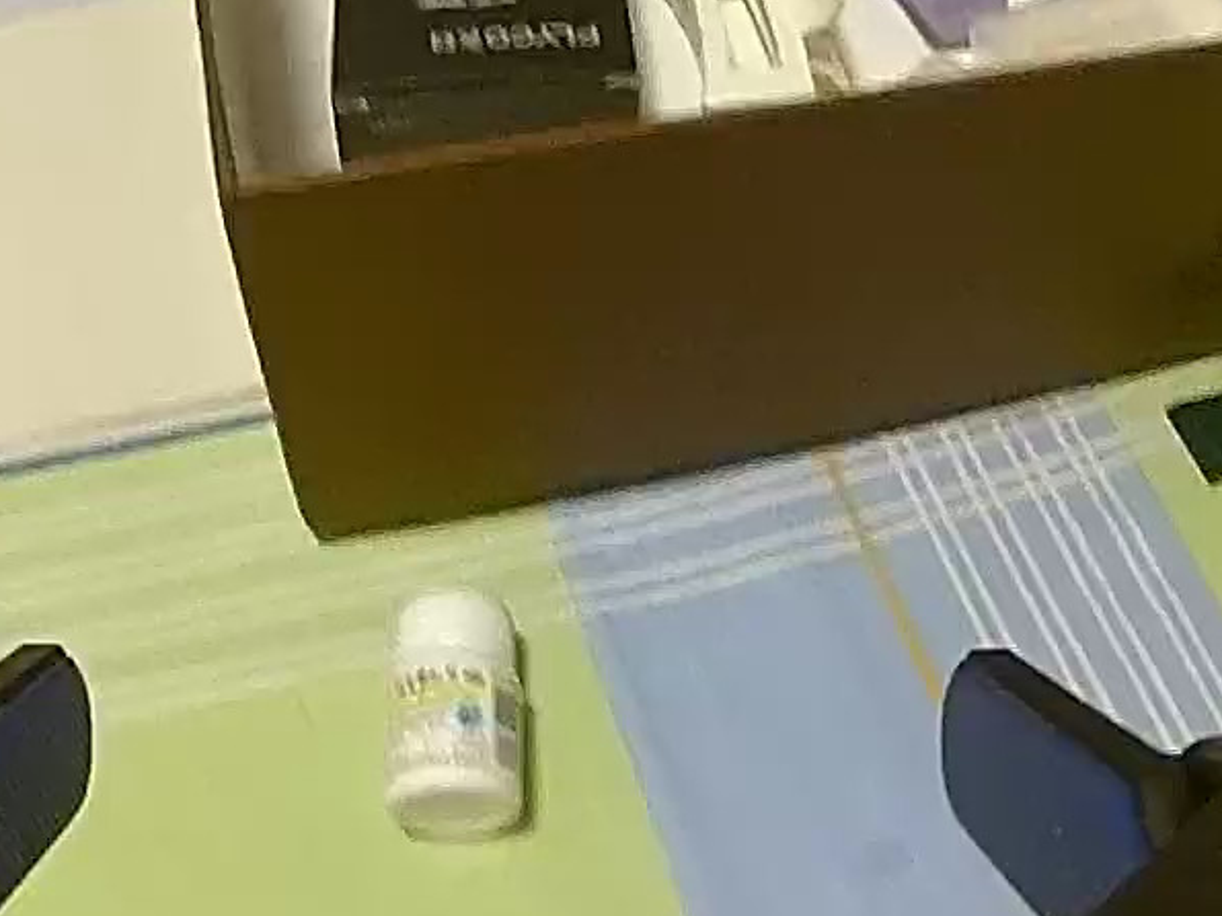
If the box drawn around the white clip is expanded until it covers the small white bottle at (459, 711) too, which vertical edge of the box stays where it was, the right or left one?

Right

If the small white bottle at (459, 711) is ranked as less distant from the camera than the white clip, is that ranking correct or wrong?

Correct

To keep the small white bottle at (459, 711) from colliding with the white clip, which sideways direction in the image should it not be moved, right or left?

Right

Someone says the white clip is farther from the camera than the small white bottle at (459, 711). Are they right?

Yes

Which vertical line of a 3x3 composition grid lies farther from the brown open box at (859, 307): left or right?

Left

